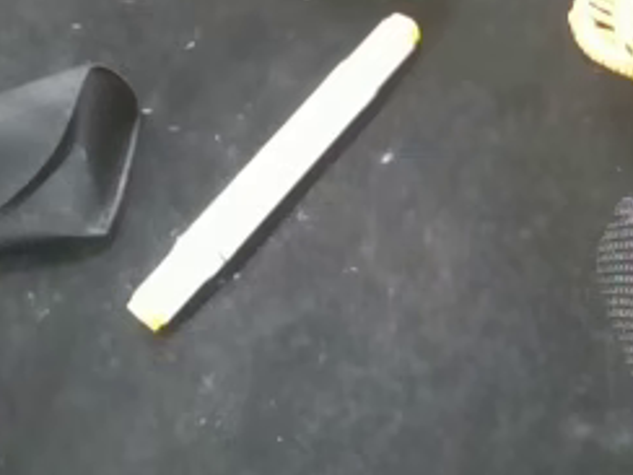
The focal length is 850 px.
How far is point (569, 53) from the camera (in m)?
0.30
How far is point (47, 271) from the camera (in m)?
0.35
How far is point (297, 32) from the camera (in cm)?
35.8
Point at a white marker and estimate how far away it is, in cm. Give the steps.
Pixel: (348, 89)
Edges: (140, 319), (410, 22)
Apparent size = √((410 - 140)² + (319 - 22)²) = 401 px
Real size ≈ 15.3 cm
Depth = focal length × real size / apparent size = 850 × 15.3 / 401 = 32.4 cm
